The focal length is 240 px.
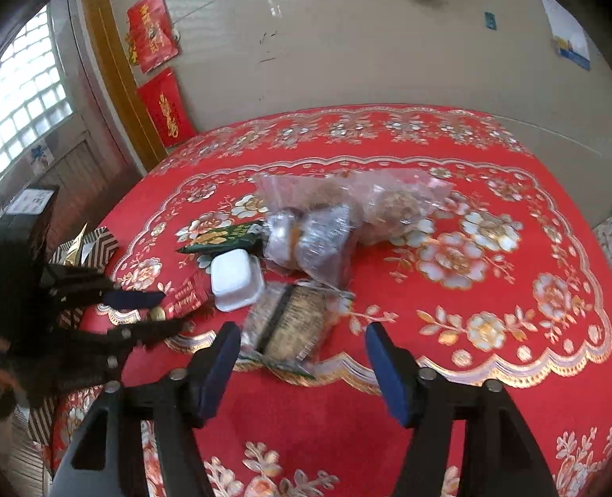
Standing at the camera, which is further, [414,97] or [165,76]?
[165,76]

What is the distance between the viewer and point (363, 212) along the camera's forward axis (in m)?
0.155

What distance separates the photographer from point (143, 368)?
0.151 m

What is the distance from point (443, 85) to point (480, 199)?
417 millimetres

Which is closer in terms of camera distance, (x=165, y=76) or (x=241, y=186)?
(x=241, y=186)

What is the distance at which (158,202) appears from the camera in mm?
355

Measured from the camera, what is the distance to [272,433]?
111 mm

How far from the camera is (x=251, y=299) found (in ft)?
0.593

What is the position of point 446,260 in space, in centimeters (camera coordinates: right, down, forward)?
(11.1, 0.8, 17.0)

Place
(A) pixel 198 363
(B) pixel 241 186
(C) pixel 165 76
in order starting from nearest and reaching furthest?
(A) pixel 198 363 < (B) pixel 241 186 < (C) pixel 165 76

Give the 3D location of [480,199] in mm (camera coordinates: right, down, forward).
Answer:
(186, -55, 209)

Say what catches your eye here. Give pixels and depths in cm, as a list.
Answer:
- grain bar [289, 323]: 13.7 cm
- red floral cloth [463, 331]: 12.8 cm

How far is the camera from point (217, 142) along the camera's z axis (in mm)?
501

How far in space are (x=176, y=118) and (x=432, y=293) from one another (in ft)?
2.627

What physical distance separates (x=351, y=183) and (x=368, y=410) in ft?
0.483

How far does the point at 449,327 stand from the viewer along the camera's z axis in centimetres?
13.3

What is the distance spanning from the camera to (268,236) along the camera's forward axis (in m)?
0.174

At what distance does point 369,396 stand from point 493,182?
0.904ft
